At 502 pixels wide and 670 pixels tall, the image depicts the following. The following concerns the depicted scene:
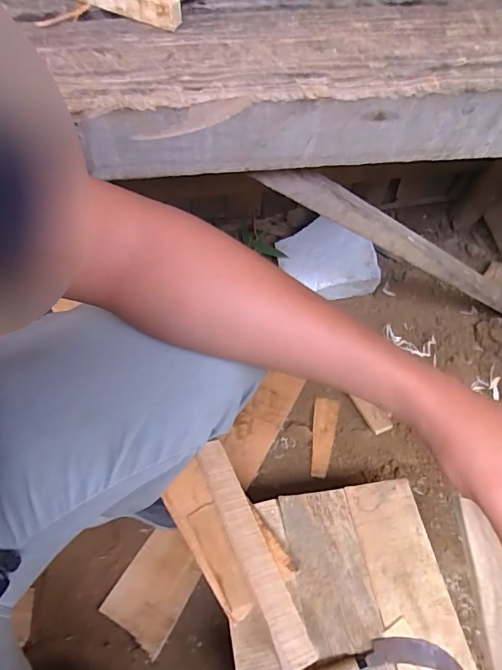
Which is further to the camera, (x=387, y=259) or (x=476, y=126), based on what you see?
(x=387, y=259)

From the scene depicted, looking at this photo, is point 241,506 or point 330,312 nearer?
point 330,312

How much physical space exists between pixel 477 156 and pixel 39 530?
0.54 meters

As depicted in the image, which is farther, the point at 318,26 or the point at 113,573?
the point at 113,573

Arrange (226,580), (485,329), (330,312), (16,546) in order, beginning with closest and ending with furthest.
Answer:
(330,312), (16,546), (226,580), (485,329)

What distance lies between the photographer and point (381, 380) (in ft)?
1.03

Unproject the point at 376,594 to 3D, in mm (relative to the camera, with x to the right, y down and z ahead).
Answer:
(151, 313, 582)

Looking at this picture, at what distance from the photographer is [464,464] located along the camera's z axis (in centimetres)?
29.2

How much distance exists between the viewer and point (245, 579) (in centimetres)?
55.7

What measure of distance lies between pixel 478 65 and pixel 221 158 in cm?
22.2

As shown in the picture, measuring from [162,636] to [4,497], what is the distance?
0.34m

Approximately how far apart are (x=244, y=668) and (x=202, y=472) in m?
0.22

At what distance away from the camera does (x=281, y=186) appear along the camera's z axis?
0.46 meters

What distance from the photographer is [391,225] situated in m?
0.57

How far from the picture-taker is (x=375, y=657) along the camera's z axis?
21.65 inches

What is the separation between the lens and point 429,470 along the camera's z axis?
76.9cm

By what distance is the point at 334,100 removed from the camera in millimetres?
355

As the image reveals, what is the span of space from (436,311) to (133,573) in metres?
0.75

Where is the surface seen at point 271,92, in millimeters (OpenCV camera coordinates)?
(16, -188, 344)

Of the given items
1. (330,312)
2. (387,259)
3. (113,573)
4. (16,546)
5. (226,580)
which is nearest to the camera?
(330,312)

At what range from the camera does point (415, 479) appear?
754 millimetres

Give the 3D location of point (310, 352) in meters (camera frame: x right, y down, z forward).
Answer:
(0.041, 0.010, 0.321)

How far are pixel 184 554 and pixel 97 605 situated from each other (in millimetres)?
128
